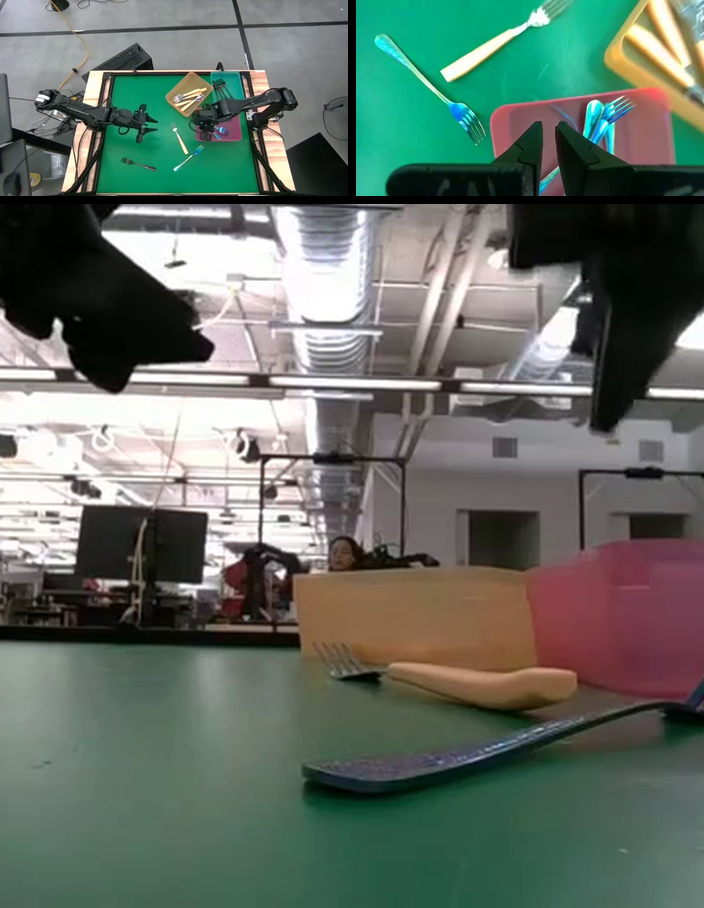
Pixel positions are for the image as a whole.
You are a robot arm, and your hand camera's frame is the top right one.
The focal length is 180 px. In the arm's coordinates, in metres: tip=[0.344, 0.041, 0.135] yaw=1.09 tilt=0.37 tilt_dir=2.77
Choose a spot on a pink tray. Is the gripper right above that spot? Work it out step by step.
Pink tray: at (519, 111)
Going straight down, the gripper lands at: (544, 113)
Error right in the picture ~ -0.035 m
Error up in the picture ~ 0.002 m
Picture right, in the arm's axes = (cos(yaw), sin(yaw)) = (cos(1.09), sin(1.09)) = (0.462, 0.887)
Picture up, in the arm's axes = (-sin(yaw), cos(yaw)) = (-0.887, 0.462)
Move = error right * picture right + error up * picture up = -0.035 * (0.462, 0.887) + 0.002 * (-0.887, 0.462) = (-0.018, -0.030) m
Target = tip + move = (0.344, 0.041) + (-0.018, -0.030) = (0.326, 0.011) m
Distance to move = sqrt((-0.018)**2 + (-0.030)**2) = 0.035 m
Lined up (within 0.02 m)? 0.035 >= 0.02, so no
